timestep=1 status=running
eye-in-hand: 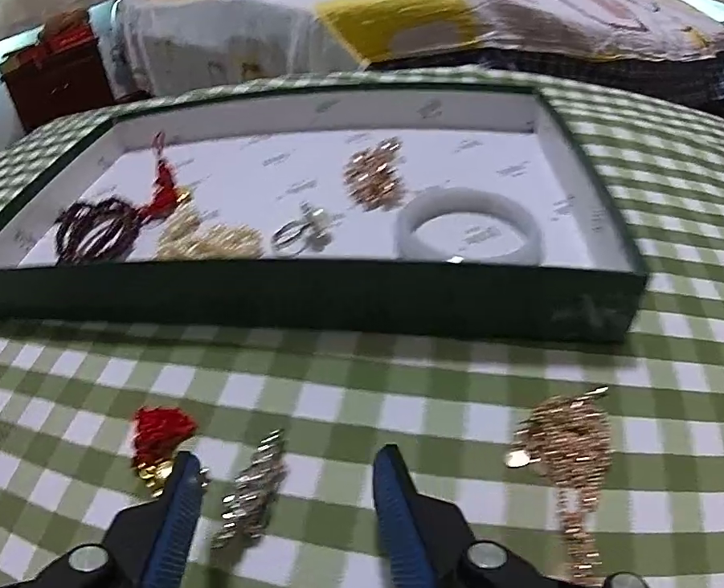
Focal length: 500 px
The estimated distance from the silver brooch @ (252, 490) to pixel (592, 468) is 0.105 m.
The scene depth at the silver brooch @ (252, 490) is 0.134 m.
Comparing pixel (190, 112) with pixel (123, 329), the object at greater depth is pixel (190, 112).
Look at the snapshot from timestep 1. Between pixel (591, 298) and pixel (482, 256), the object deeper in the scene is pixel (482, 256).
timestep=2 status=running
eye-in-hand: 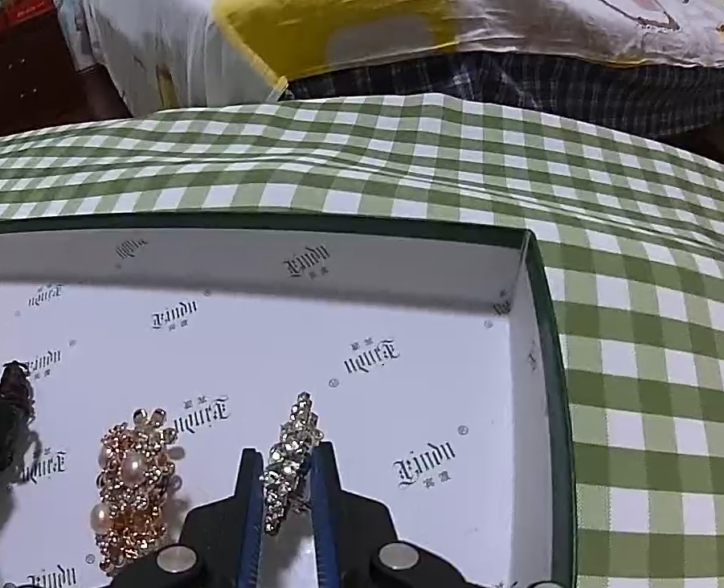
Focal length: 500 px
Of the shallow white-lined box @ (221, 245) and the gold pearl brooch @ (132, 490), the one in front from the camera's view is the gold pearl brooch.
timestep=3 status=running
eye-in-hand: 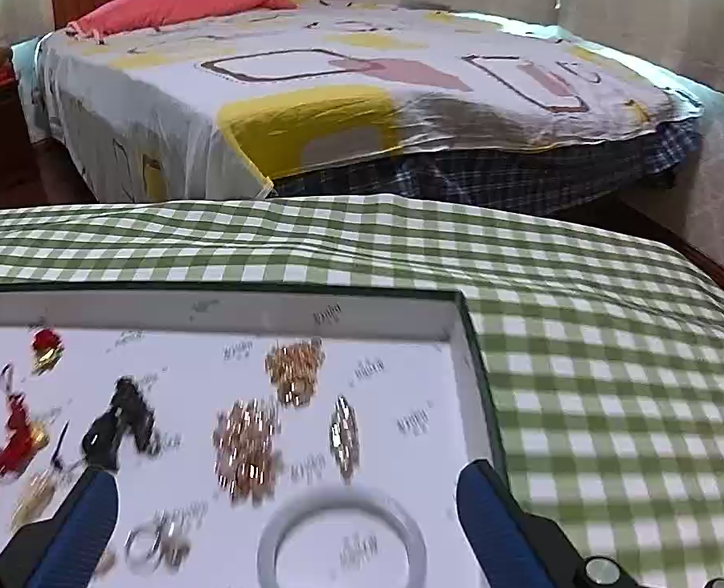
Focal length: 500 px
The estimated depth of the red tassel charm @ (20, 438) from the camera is 0.199 m.
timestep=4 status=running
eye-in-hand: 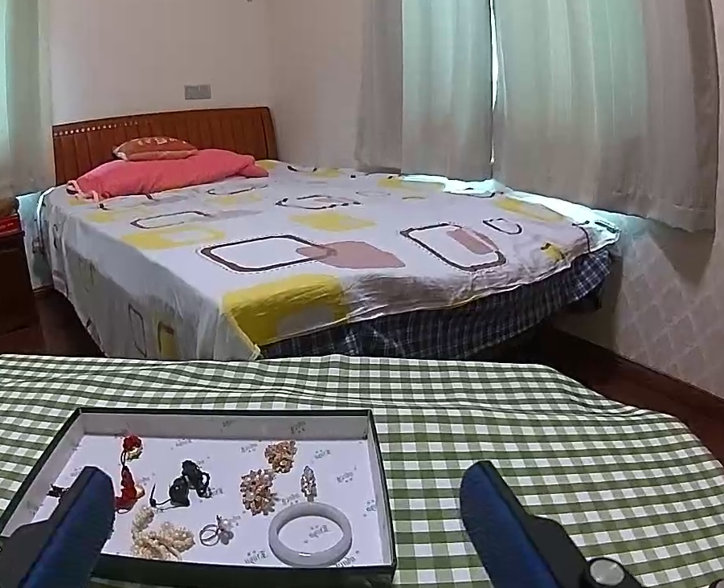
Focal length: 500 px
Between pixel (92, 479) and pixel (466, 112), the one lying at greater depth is pixel (466, 112).
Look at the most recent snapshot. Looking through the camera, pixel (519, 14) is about 1.574 m away.
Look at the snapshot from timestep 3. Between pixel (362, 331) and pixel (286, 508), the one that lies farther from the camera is pixel (362, 331).
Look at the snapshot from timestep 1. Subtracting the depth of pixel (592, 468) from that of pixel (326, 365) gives 0.041 m.
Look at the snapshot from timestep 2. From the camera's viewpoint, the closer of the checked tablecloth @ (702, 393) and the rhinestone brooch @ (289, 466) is the rhinestone brooch.
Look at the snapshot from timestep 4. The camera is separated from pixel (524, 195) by 1.819 m.
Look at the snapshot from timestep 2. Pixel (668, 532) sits 0.116 m from the camera.
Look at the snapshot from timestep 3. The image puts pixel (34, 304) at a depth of 0.274 m.
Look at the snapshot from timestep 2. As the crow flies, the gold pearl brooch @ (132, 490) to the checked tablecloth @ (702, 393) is 0.196 m.
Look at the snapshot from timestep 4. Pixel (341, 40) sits 2.391 m from the camera.
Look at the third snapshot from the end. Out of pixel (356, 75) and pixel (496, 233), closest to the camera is pixel (496, 233).
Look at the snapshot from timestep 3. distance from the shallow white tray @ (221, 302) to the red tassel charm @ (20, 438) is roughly 0.139 m
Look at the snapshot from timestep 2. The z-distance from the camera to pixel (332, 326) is 0.171 m.
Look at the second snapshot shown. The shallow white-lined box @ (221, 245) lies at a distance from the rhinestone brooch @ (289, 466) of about 0.086 m.
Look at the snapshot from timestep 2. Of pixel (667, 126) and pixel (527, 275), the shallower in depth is pixel (527, 275).
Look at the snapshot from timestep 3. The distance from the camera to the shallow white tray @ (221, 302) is 0.278 m.
